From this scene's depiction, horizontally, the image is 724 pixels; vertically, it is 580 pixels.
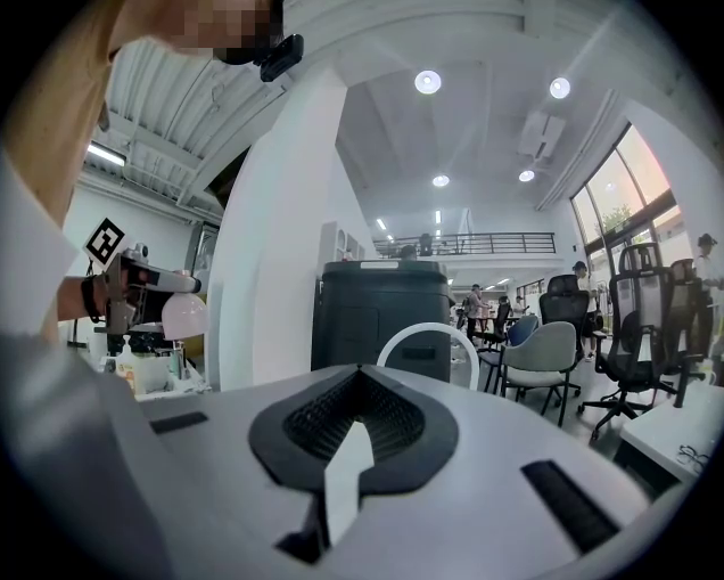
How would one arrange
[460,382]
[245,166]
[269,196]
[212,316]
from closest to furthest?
[269,196]
[212,316]
[245,166]
[460,382]

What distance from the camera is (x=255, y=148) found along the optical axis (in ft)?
3.771

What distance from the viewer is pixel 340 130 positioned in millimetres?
3218

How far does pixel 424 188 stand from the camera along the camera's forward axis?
450.9cm

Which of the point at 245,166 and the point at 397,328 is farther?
the point at 245,166

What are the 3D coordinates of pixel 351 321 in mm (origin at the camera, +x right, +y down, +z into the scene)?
(-40, 119, 633)

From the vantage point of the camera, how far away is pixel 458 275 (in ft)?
15.879

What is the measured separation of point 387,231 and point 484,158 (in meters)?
3.686

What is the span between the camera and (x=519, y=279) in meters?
4.227

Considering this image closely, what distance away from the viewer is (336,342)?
2.105ft

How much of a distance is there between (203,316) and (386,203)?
5.927 m

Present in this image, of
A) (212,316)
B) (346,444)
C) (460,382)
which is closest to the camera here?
(346,444)

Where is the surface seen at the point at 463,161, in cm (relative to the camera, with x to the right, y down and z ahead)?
(264.6, -331.5, 342.4)

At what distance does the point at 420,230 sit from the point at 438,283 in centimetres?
588.8

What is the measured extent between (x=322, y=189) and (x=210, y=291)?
109.2 cm

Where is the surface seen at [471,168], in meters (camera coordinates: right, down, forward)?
(2.939, -3.233, 3.532)

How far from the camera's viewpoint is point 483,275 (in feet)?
14.985

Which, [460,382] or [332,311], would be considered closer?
[332,311]

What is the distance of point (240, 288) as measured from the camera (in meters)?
0.428

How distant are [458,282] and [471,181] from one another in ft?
10.070

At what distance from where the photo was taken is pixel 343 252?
7.202ft

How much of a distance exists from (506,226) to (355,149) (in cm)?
493.0

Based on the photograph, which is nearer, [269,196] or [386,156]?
[269,196]
